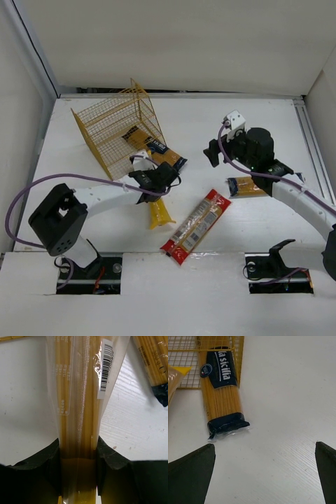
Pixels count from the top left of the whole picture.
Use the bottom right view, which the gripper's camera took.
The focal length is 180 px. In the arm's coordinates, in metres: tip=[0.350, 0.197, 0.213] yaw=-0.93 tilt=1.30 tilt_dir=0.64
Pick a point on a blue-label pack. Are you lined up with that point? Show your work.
Blue-label pack: pixel (220, 398)
Where the gripper would land if lowered straight down: (268, 478)
Error right in the picture ~ -0.089 m
Error up in the picture ~ 0.140 m
Picture right, in the arm's axes = (cos(yaw), sin(yaw)) = (cos(-0.93), sin(-0.93)) = (0.598, -0.802)
Picture up, in the arm's axes = (-sin(yaw), cos(yaw)) = (0.802, 0.598)
Move = error right * picture right + error up * picture up = -0.089 * (0.598, -0.802) + 0.140 * (0.802, 0.598) = (0.059, 0.155) m
New position = tip + move = (0.350, 0.197) + (0.059, 0.155) = (0.409, 0.352) m
Length of the move = sqrt(0.059**2 + 0.155**2) = 0.166 m
Lined up (within 0.02 m)? 0.166 >= 0.02, so no
